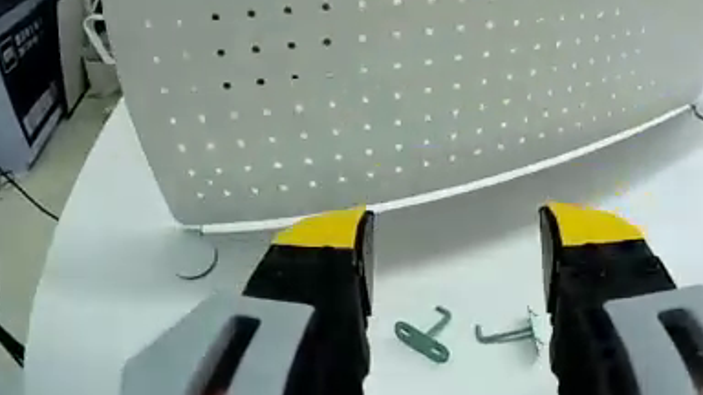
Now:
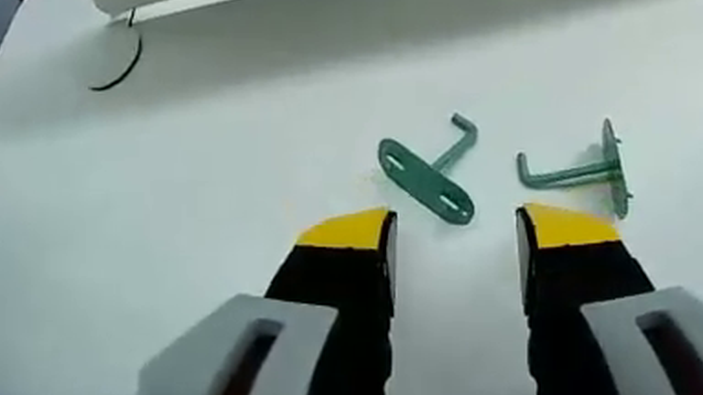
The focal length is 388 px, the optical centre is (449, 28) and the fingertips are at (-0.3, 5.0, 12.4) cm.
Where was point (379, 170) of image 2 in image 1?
[395, 338]
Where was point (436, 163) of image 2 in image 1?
[428, 332]
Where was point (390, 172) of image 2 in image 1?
[402, 338]
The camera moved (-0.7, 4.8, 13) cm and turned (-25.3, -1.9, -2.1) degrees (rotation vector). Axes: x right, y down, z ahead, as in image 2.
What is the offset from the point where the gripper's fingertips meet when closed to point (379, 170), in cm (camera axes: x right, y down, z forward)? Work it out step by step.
Same point in image 1: (395, 338)
Lens distortion: too large to triangulate
Estimated depth: about 15.1 cm
Right of the camera: about -2.9 cm
Down from the camera: about 5.9 cm
Offset = (right, down, depth) - fingertips = (-2.9, 5.9, 15.1) - (-0.3, 5.0, 12.4) = (-2.6, 0.9, 2.7) cm
Between the fingers? no
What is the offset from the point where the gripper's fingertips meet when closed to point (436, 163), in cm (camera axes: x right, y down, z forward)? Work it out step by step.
Same point in image 1: (428, 332)
Lens distortion: too large to triangulate
Estimated depth: about 15.2 cm
Right of the camera: about -0.5 cm
Down from the camera: about 5.5 cm
Offset = (right, down, depth) - fingertips = (-0.5, 5.5, 15.2) - (-0.3, 5.0, 12.4) = (-0.2, 0.5, 2.8) cm
Between the fingers? no
